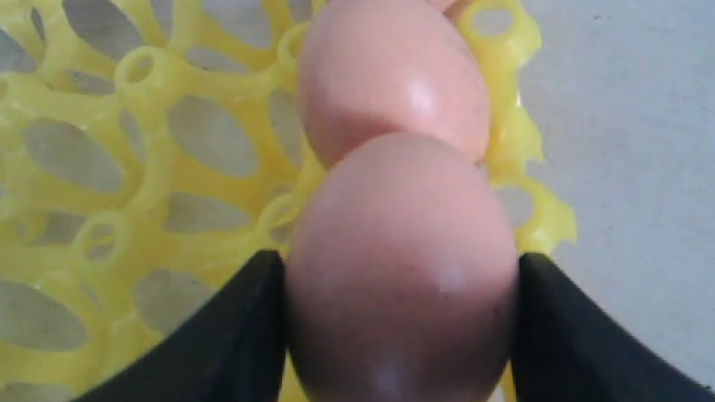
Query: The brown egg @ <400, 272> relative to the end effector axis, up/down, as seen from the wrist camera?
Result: Just 0.020 metres up.
